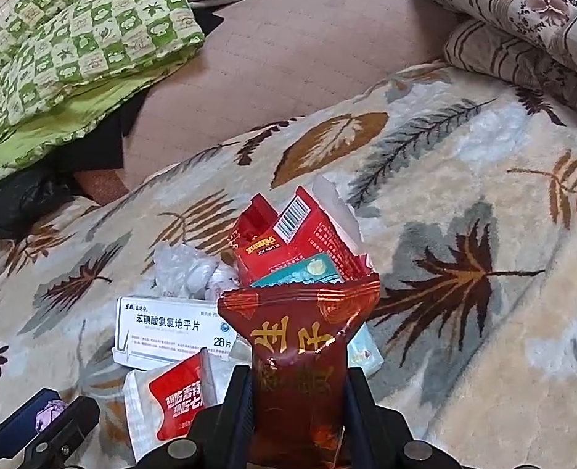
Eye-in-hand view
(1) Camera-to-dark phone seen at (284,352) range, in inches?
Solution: not found
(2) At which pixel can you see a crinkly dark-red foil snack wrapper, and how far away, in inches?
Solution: (299,365), 4.2 inches
